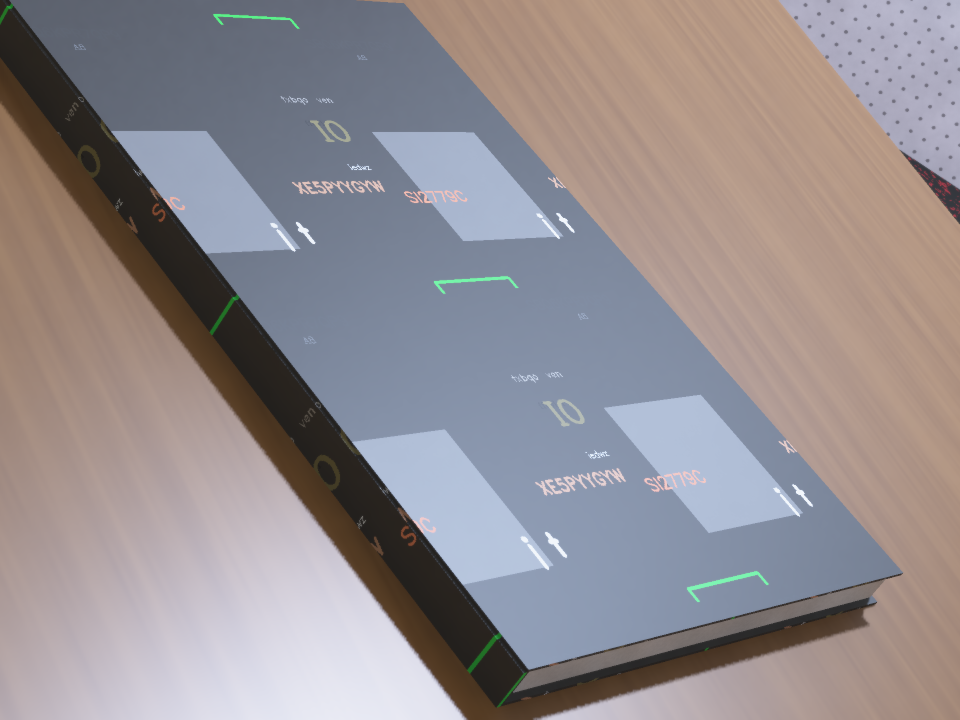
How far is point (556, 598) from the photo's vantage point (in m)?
0.587

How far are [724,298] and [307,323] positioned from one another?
204 millimetres

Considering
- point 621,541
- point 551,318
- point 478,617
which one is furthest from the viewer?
point 551,318

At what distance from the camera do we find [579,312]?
27.47 inches

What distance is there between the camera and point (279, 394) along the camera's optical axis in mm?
603

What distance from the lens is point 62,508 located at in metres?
0.537

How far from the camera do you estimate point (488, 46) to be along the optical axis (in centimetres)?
83.0

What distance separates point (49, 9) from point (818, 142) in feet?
1.149

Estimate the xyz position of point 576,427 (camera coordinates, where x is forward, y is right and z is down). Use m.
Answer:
(0.650, 0.025, 0.017)

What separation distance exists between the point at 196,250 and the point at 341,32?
15.1cm

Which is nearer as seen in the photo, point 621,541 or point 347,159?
point 621,541

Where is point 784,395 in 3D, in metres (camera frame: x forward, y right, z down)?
(0.757, 0.091, 0.011)

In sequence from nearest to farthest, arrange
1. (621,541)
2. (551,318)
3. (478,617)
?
(478,617)
(621,541)
(551,318)

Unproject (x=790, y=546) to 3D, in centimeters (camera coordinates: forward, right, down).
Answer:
(66.4, 8.2, 4.9)

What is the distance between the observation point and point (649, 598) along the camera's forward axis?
609 millimetres

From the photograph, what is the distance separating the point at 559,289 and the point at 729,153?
0.617ft

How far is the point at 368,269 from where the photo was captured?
65.3 cm

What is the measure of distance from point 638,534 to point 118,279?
0.468 feet

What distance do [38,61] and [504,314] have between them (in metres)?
0.139

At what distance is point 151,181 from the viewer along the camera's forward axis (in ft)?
2.062

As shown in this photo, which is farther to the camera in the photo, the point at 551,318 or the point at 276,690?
the point at 551,318

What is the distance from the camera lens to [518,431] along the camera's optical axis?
2.079 feet
